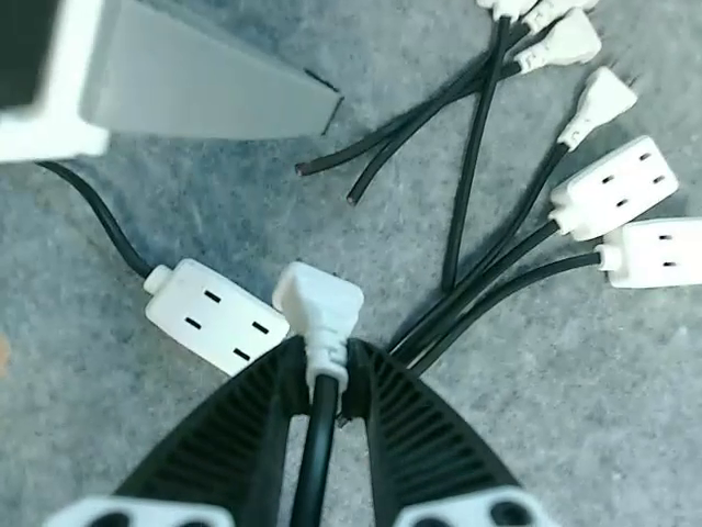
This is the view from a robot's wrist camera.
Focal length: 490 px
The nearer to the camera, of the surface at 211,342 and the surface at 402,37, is the surface at 211,342.
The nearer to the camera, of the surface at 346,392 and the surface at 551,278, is the surface at 346,392.
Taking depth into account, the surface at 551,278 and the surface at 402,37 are 13.4 cm apart.
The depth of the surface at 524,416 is 22.3 cm.
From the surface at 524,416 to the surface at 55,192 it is 22.3 cm.
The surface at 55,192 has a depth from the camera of 20.5 cm.
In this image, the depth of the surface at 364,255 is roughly 22.1 cm.
